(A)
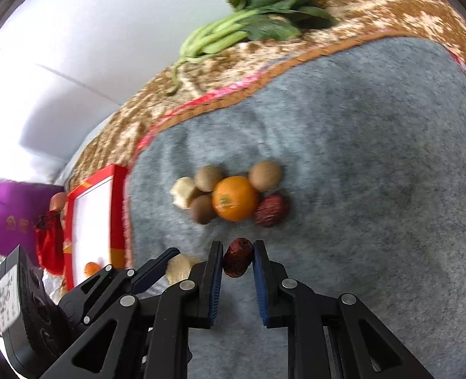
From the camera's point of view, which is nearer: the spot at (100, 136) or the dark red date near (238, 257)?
the dark red date near (238, 257)

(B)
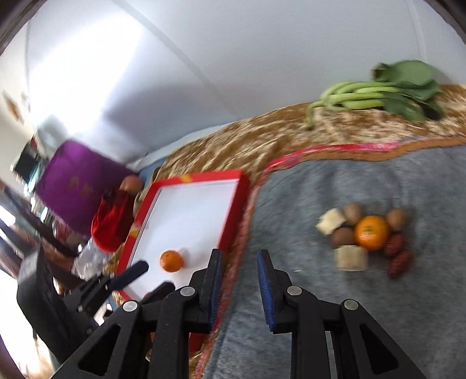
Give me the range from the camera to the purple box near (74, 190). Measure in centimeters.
about 41.8 cm

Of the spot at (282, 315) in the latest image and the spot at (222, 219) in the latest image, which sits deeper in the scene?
the spot at (222, 219) in the latest image

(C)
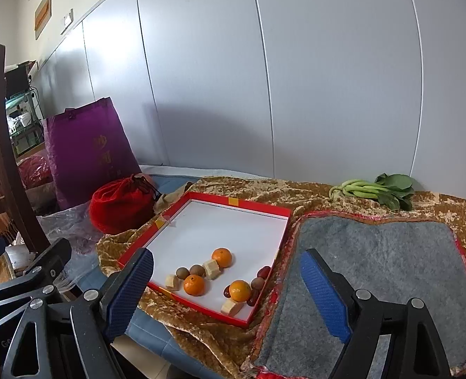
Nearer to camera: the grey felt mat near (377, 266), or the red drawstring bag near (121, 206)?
the grey felt mat

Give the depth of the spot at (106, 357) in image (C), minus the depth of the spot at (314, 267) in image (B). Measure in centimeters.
-13.1 cm

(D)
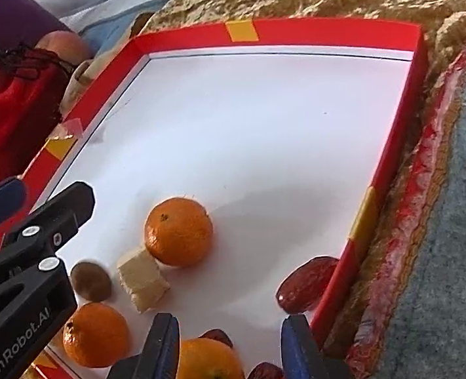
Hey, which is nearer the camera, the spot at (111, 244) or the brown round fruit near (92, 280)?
the brown round fruit near (92, 280)

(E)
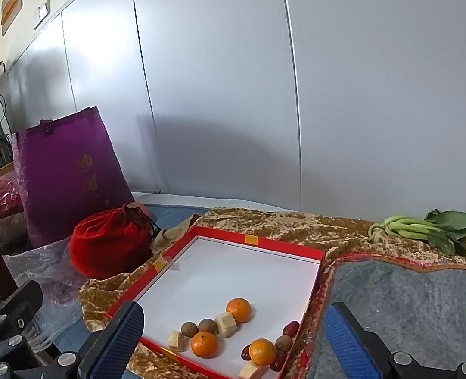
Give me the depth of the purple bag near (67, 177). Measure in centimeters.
about 47.4 cm

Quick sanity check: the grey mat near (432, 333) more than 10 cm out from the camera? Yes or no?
yes

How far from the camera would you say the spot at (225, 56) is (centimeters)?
about 52.5 cm

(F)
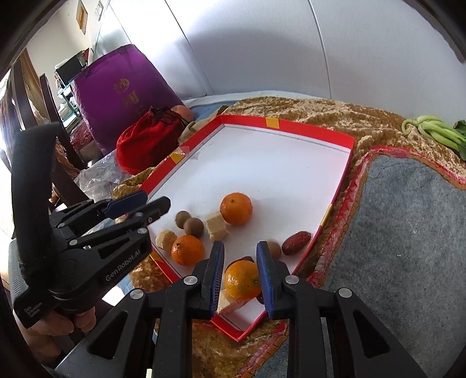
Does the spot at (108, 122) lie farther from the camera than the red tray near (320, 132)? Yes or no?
yes

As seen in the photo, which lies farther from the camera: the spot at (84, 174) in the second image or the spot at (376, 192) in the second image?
the spot at (84, 174) in the second image

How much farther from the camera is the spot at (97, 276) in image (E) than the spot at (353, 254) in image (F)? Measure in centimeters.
28.1 cm

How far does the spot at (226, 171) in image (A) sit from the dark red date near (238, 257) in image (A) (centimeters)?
about 7.8 cm

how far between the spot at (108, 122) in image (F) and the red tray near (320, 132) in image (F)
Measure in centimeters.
about 49.2 cm

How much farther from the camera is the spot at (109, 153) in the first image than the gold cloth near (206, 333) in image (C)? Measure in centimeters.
6.6 cm

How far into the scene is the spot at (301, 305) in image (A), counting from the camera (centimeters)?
about 6.2 cm

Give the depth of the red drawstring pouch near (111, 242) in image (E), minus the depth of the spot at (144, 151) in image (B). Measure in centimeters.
-23.7 cm

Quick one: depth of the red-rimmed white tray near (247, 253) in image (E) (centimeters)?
about 47.3 cm

